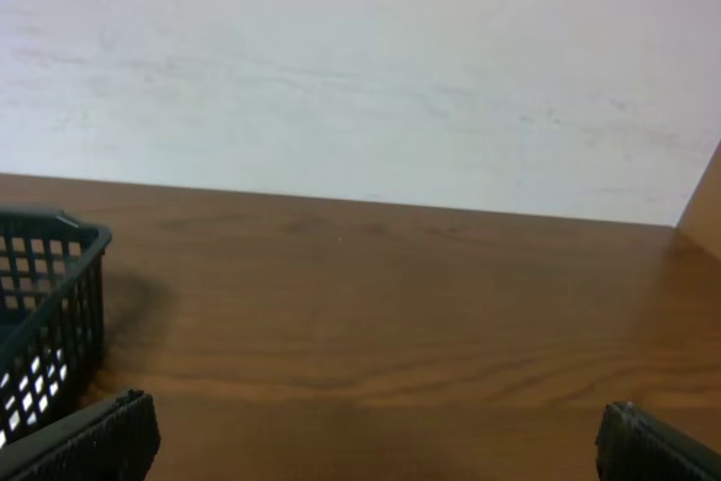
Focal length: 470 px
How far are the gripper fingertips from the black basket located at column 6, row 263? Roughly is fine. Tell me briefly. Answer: Roughly 369 millimetres.
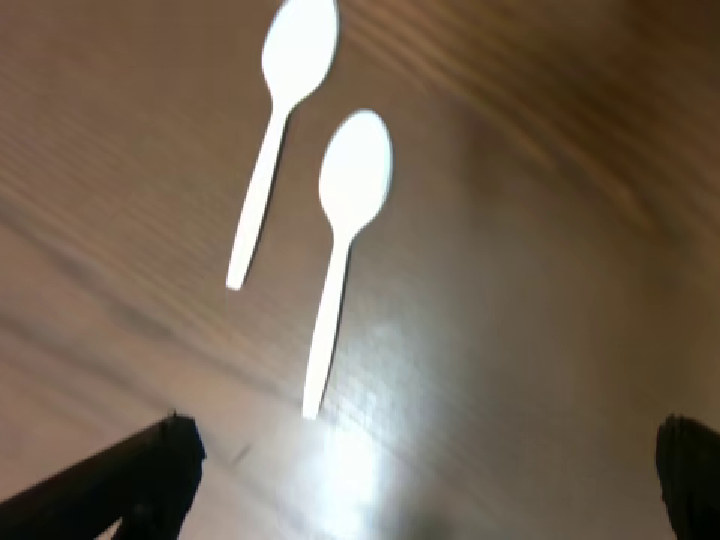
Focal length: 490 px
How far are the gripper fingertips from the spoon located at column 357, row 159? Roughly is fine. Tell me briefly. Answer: Roughly 197 millimetres.
